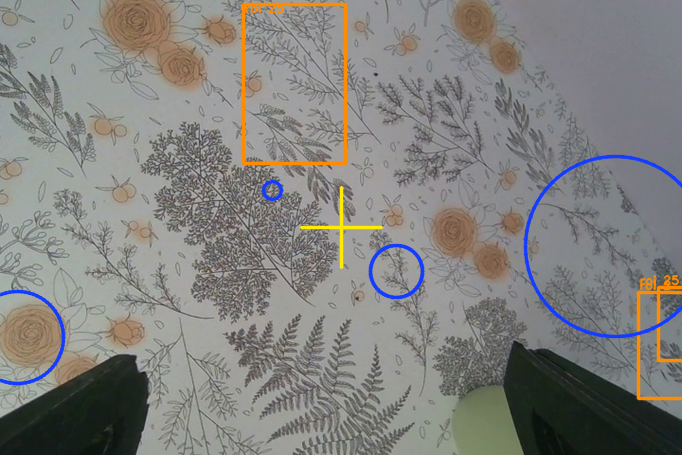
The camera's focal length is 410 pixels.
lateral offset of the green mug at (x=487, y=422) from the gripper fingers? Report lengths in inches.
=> 4 to the right
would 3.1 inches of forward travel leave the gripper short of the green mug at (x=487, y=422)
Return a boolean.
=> true
